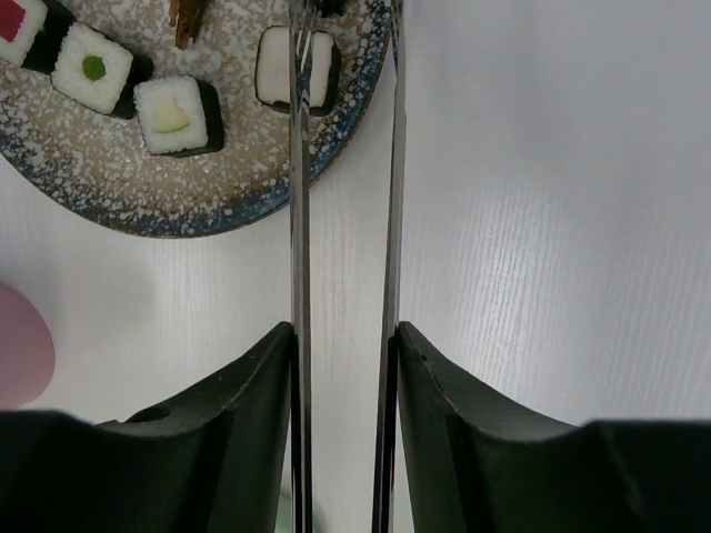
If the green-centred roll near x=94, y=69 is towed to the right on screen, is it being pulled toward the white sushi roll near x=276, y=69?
yes
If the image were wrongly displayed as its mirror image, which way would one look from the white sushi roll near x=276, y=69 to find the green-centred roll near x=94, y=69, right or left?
right
